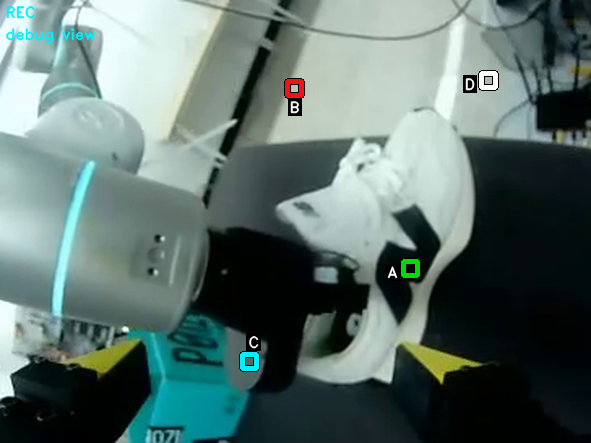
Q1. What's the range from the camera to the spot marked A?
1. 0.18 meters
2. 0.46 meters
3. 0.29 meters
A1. 3

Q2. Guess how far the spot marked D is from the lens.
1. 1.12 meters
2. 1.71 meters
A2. 1

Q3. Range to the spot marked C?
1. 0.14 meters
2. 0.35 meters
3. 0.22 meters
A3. 3

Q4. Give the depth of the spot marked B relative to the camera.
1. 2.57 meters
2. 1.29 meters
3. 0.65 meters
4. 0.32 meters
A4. 1

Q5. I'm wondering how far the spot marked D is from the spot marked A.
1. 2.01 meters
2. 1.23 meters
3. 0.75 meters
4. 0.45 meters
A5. 2

